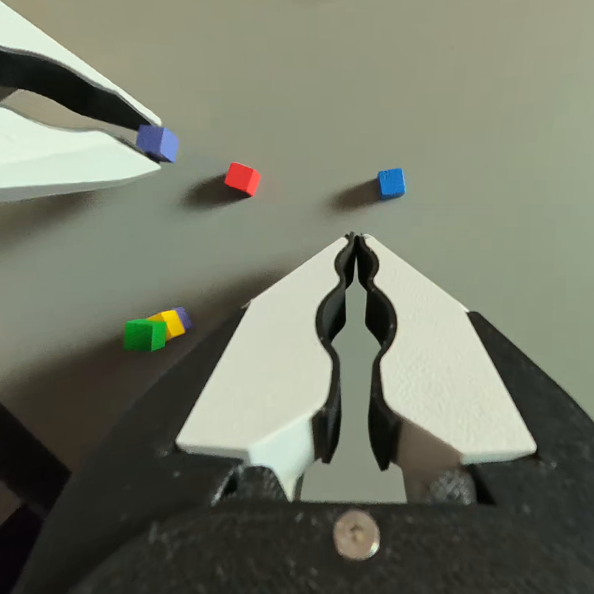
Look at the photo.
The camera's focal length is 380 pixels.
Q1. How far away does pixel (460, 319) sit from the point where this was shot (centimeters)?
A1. Roughly 8.7 centimetres

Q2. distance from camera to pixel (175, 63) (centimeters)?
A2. Roughly 17.1 centimetres

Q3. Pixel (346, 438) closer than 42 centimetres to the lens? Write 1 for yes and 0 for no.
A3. 1

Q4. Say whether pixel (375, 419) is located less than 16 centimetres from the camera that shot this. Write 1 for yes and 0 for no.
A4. 1

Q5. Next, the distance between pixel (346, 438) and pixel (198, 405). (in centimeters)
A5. Roughly 10.9 centimetres

